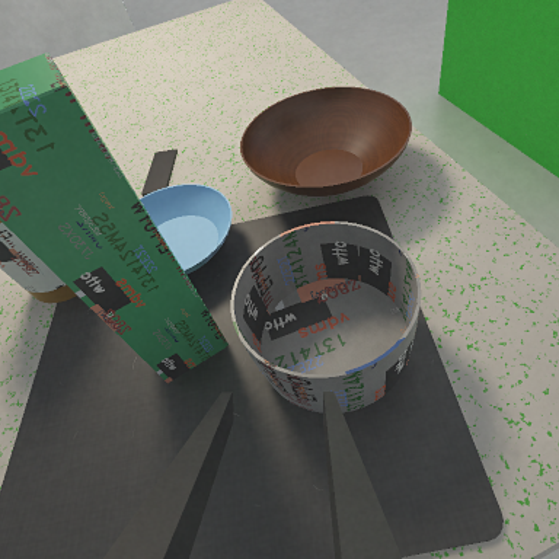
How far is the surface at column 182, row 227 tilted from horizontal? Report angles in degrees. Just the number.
0

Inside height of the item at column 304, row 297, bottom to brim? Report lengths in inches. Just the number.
2.1

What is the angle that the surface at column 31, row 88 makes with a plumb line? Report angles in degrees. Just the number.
90

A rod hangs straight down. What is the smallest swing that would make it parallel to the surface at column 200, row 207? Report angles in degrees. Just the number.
45

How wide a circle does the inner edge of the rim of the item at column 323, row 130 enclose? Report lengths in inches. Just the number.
5.7

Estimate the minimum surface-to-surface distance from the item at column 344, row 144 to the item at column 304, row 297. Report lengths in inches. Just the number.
2.0

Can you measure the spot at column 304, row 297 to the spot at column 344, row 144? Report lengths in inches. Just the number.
7.1

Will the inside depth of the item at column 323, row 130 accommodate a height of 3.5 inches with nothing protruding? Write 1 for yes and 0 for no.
0

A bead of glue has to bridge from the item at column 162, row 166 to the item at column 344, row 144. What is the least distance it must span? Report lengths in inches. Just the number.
3.9

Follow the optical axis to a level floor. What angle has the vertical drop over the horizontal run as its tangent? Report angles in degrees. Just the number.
50

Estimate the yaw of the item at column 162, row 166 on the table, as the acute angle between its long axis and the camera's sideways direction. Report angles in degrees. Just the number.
90

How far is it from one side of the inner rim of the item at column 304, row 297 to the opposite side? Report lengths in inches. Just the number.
4.1

